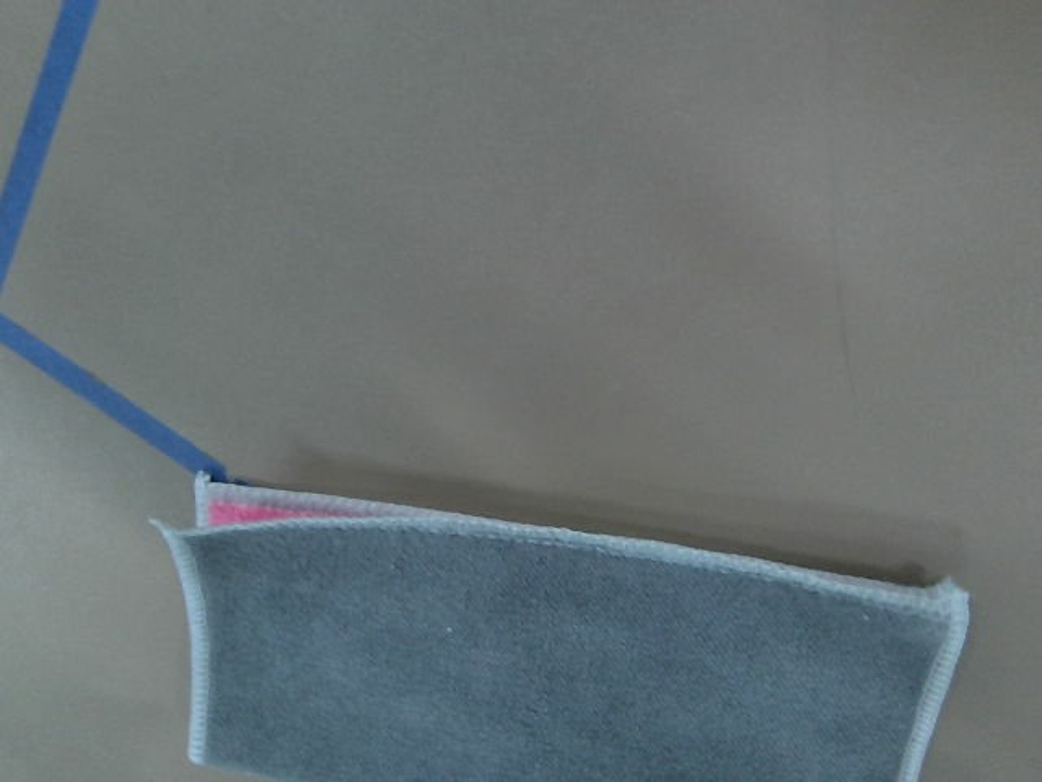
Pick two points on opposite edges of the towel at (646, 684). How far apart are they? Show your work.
Physical span ≈ 25.5 cm
Edges: (189, 620), (934, 725)
Span in pixels = √((934 − 189)² + (725 − 620)²) = 752 px
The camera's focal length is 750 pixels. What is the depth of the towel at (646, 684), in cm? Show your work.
Depth = focal length × physical span / span in pixels = 750 × 25.5 / 752 = 25.4 cm
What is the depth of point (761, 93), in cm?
19.7
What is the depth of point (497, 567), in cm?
24.6
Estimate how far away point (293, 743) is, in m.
0.284
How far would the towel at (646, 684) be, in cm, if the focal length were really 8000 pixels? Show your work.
Depth = focal length × physical span / span in pixels = 8000 × 25.5 / 752 = 271.3 cm
